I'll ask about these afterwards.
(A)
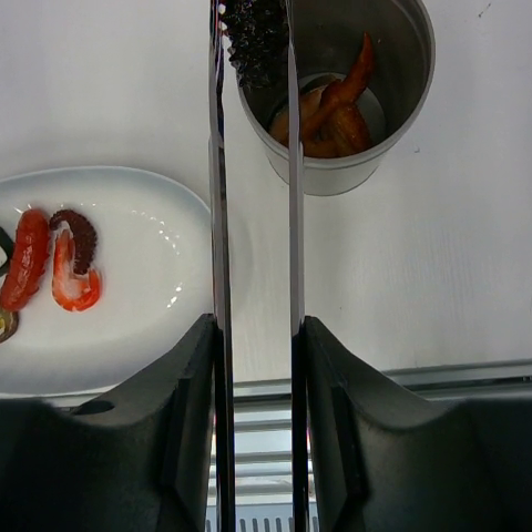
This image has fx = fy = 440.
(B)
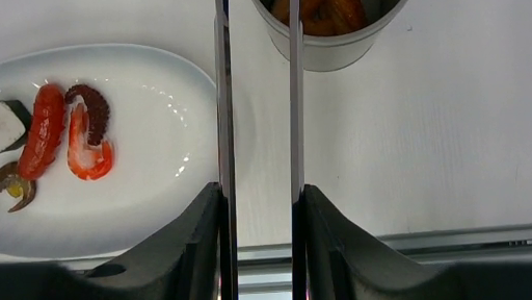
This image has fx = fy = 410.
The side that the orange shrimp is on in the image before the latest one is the left.
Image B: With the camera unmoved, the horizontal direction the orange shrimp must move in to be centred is right.
